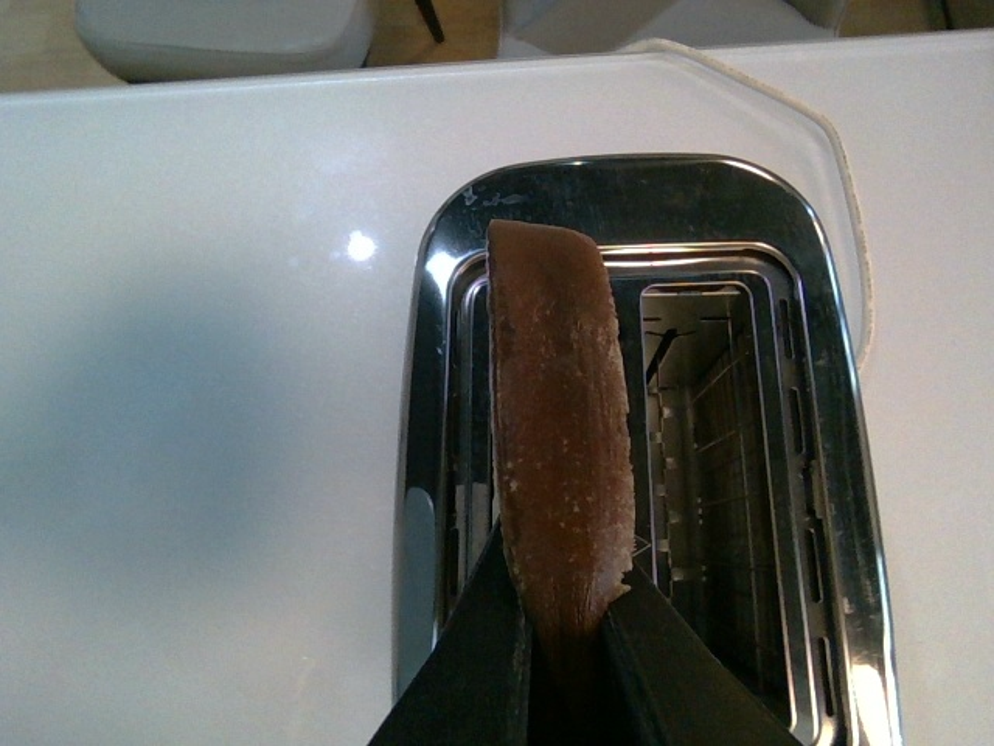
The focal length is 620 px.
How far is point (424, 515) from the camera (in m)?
0.20
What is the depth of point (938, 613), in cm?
35.4
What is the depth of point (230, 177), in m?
0.48
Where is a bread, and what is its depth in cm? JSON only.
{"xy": [556, 373], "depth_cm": 8.2}
